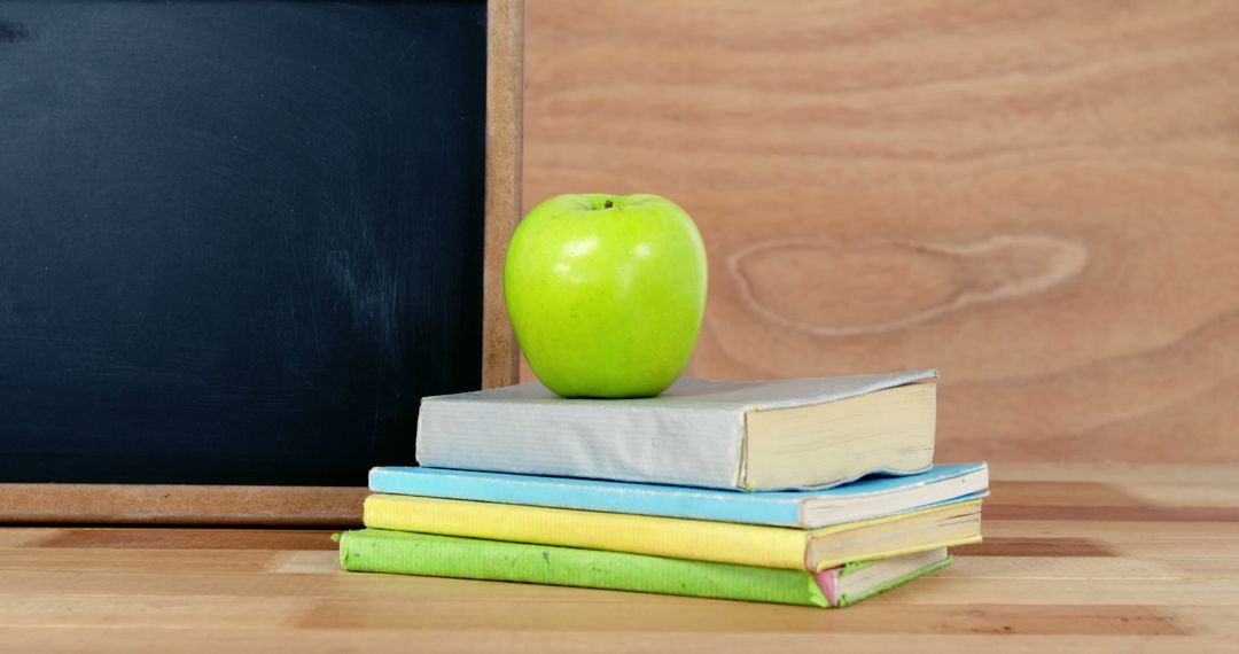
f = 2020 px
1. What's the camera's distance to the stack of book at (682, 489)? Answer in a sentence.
That's 70.5 centimeters.
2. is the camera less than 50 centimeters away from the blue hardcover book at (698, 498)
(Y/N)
N
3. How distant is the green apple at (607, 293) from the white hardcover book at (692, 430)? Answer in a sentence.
I'd say 8.2 centimeters.
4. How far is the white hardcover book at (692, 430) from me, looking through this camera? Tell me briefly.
Roughly 70.0 centimeters.
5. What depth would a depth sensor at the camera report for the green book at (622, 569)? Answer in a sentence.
That's 71.0 centimeters.
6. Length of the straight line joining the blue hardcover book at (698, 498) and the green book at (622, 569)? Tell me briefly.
Best guess: 4.0 centimeters.
